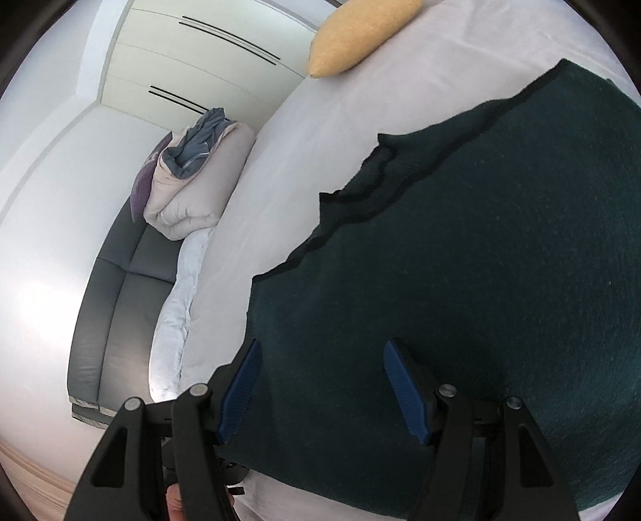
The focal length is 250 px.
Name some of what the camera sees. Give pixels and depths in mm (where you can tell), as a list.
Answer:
- white bed (313, 152): 398 mm
- grey sofa (119, 301): 1065 mm
- dark green garment (460, 261): 116 mm
- yellow cushion (360, 31)

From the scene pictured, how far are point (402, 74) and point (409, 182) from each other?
24.2 centimetres

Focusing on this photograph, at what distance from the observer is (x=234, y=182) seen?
105.4 cm

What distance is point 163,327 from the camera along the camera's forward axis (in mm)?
921

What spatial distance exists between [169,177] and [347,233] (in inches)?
41.44

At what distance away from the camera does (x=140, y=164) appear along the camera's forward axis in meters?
1.45

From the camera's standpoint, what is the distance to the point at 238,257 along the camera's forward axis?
52.2 centimetres

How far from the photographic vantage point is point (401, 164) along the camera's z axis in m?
0.18

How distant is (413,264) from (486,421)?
10.1 centimetres

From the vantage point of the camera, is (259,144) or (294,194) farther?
(259,144)

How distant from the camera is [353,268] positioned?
184 mm

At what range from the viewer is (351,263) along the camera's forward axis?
18.8 cm

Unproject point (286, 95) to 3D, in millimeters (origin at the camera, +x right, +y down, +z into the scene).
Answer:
(-272, -1410, 1533)

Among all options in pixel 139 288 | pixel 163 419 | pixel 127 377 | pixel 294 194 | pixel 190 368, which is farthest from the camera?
pixel 139 288

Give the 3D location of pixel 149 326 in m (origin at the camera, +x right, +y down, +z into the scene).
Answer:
(-0.987, 0.288, 1.144)

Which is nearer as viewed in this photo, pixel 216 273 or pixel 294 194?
pixel 294 194

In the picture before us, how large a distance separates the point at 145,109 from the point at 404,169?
253.4 cm

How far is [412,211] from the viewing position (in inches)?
6.14
